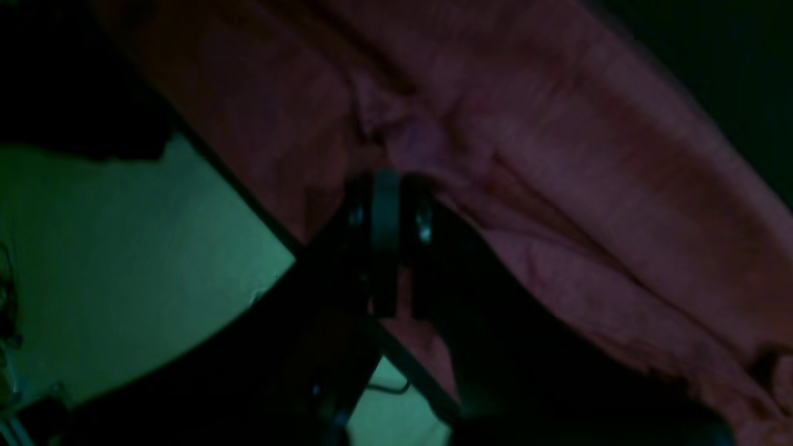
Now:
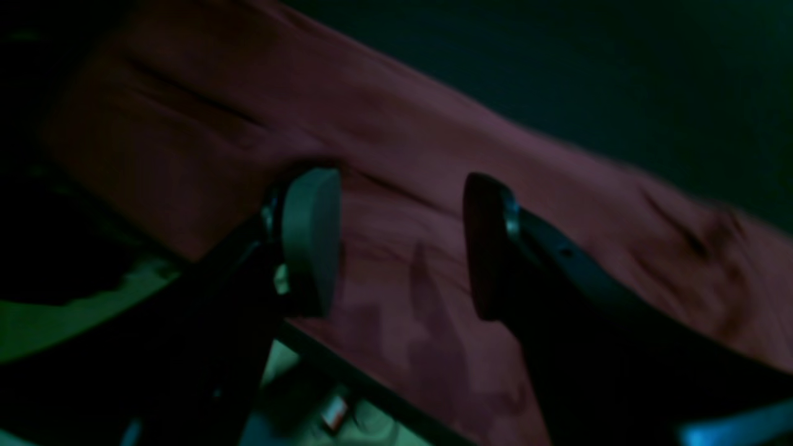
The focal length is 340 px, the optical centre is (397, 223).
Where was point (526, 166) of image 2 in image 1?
[720, 217]
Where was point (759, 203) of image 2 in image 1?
out of view
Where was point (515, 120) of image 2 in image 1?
[726, 146]
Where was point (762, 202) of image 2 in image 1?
out of view
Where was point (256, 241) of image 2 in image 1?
on the gripper
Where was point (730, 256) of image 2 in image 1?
out of view
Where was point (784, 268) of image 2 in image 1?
out of view
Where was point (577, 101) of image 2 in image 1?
out of view
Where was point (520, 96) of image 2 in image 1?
[747, 114]
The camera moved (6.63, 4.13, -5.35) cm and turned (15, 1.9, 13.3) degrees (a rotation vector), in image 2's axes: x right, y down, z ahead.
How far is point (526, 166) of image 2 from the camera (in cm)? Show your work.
In image 1: (720, 217)
Lens distortion: small
Without the rotation = (720, 217) rotated by (-15, -1.9, -13.3) degrees = (700, 233)
Shift in x = 700 - 526 = 174 px
Pixels from centre = 700 - 397 = 303 px
Depth = (focal length · move right - pixels from centre · move ahead) / shift = (340 · 6.63 - 303 · (-5.35)) / 174 = (2254.2 - (-1621.05)) / 174 = 3875.25 / 174 = 22.3 cm
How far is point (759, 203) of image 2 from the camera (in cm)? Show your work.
In image 1: out of view, so can't triangulate
Estimated depth ≈ 20.1 cm
